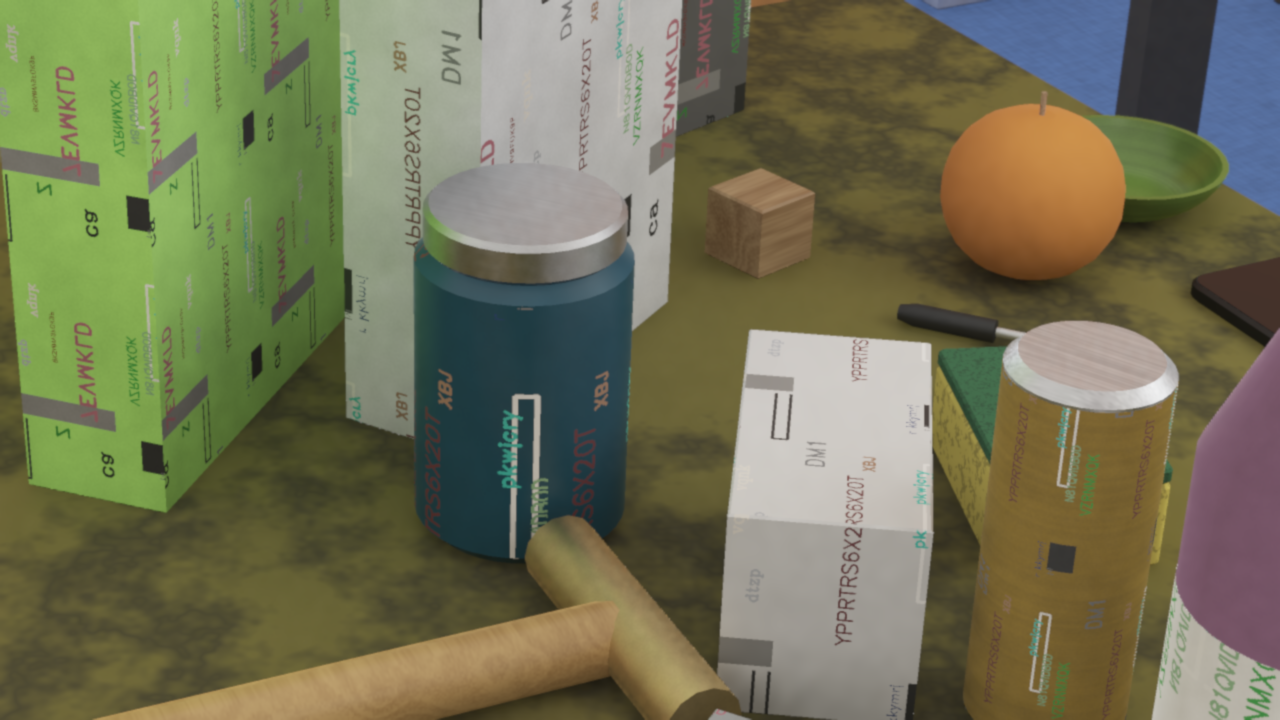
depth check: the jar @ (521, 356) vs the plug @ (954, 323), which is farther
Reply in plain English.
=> Depth comparison of the jar @ (521, 356) and the plug @ (954, 323): the farther is the plug.
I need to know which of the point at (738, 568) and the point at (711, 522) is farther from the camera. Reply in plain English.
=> Measured from the camera, the farther of the point at (738, 568) and the point at (711, 522) is the point at (711, 522).
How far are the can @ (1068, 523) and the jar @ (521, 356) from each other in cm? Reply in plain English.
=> The distance of the can @ (1068, 523) from the jar @ (521, 356) is about 19.7cm.
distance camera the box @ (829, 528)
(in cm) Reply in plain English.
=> The estimated depth of the box @ (829, 528) from the camera is 81.8cm.
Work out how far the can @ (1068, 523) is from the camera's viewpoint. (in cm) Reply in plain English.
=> From where the picture was taken, the can @ (1068, 523) is about 79.4cm away.
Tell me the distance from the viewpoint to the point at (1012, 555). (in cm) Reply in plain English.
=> The picture puts the point at (1012, 555) at a depth of 81.0cm.
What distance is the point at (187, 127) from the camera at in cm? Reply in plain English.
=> The point at (187, 127) sits 90.6cm from the camera.
